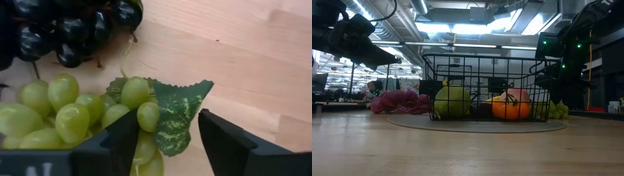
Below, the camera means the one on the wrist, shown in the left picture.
- the dark grapes @ (63, 29) z distance from camera: 10.3 cm
- point (66, 51) / the dark grapes @ (63, 29) distance: 1.5 cm
- point (66, 51) distance from viewpoint: 11.0 cm
